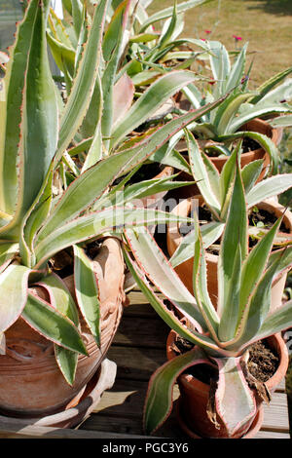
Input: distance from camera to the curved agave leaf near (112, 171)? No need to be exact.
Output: ~116 centimetres
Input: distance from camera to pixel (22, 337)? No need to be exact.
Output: ~114 centimetres
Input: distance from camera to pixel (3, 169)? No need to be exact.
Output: ~111 centimetres
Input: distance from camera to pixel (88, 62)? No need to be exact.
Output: ~117 centimetres
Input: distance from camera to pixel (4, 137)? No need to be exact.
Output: ~109 centimetres
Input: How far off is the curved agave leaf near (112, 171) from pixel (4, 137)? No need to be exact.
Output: ~18 centimetres
